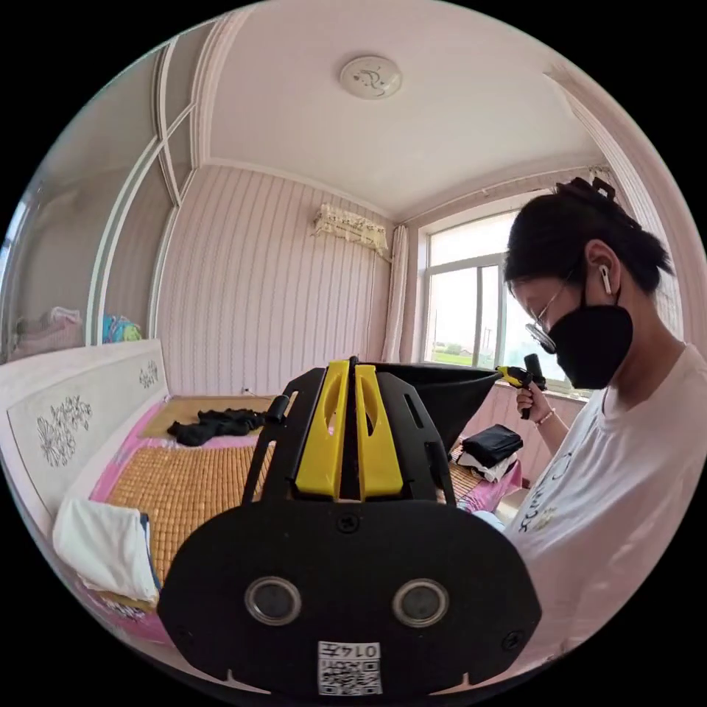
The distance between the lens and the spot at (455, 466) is 1.09 meters.
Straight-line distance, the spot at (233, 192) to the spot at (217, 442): 2.60 meters.
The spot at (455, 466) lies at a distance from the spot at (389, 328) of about 2.10 meters.
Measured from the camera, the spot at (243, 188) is 1.72 meters away.
